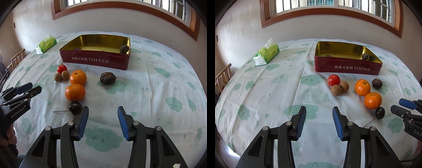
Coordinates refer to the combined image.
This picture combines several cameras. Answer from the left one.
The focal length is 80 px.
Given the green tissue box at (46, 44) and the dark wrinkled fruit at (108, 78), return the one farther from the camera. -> The green tissue box is farther.
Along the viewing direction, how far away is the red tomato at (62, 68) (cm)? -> The red tomato at (62, 68) sits about 20.2cm away.
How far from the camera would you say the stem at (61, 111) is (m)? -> The stem at (61, 111) sits about 0.150m away.
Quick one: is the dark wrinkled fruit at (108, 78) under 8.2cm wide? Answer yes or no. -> Yes.
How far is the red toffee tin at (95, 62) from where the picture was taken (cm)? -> The camera is 22.7cm from the red toffee tin at (95, 62).
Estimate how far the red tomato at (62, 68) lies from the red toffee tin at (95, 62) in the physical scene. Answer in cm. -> About 10.1cm, straight-line.
